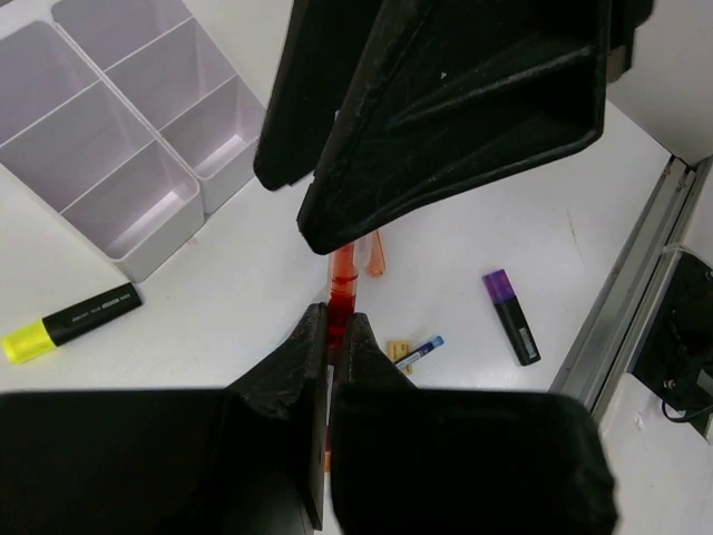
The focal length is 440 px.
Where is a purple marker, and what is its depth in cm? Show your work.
Location: (498, 284)
Endpoints: (493, 273), (532, 363)
Size in pixels = sqrt((532 - 493)**2 + (363 - 273)**2) = 98 px
Actual size ~ 10.3 cm
Depth = focal length * actual size / size in pixels = 440 * 10.3 / 98 = 46.2 cm
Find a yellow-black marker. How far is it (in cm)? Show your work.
Location: (60, 328)
Endpoints: (64, 309), (77, 336)
Size in pixels = sqrt((77 - 64)**2 + (336 - 309)**2) = 30 px
Actual size ~ 2.5 cm
Depth = focal length * actual size / size in pixels = 440 * 2.5 / 30 = 36.7 cm
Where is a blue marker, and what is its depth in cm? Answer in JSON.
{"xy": [435, 342], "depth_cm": 42.7}
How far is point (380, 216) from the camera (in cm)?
11.4
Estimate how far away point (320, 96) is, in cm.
13.8
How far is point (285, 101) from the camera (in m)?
0.134
